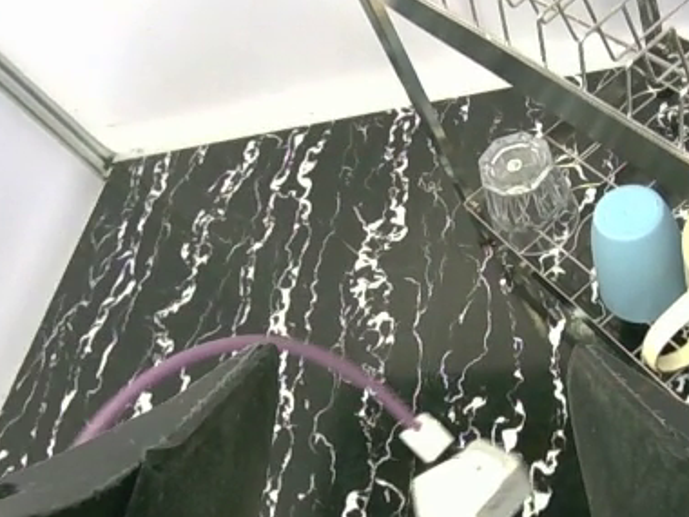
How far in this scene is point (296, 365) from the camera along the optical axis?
0.777 m

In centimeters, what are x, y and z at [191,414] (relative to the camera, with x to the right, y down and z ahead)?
(-2.2, 2.2, 10.5)

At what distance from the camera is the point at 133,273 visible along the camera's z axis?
994mm

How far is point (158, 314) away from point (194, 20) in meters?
0.374

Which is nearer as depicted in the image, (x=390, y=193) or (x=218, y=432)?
(x=218, y=432)

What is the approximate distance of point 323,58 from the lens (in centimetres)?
93.4

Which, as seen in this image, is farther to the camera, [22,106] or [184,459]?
[22,106]

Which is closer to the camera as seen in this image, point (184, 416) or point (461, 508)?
point (184, 416)

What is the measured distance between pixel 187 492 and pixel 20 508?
29 mm

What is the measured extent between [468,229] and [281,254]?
240 mm

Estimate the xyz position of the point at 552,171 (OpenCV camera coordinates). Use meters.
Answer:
(0.177, -0.074, 0.590)

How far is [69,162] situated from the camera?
3.844 feet

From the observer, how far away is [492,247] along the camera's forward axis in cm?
74.2

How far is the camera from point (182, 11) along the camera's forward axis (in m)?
0.918

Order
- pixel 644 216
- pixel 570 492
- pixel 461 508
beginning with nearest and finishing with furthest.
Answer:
pixel 461 508, pixel 644 216, pixel 570 492

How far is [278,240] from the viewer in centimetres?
89.8

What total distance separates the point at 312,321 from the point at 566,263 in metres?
0.286

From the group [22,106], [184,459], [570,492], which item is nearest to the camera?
[184,459]

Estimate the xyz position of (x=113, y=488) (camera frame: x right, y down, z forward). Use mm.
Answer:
(-24, 24, 77)

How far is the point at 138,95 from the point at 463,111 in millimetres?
493

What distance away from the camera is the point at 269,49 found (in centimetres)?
94.3

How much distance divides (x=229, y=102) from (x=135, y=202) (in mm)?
202

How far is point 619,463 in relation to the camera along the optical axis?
0.104m
